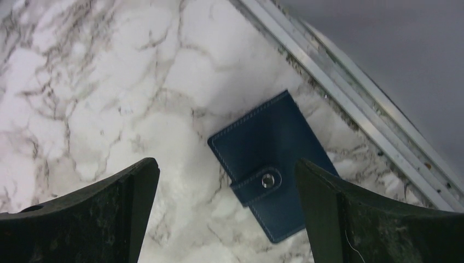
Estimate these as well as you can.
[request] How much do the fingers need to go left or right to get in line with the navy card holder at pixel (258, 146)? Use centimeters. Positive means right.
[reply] +2.5
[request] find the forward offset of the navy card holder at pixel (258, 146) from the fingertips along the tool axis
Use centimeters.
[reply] 3.0
